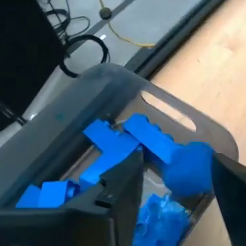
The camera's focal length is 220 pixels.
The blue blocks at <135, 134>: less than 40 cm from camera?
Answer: Yep
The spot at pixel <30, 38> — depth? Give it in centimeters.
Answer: Approx. 123.0 cm
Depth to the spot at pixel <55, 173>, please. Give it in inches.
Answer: Approx. 8.6 in
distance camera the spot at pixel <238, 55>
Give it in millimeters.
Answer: Approx. 258 mm
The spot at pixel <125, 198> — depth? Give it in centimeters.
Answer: Approx. 6.7 cm
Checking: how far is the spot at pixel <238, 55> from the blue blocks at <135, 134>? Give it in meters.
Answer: Approx. 0.172 m
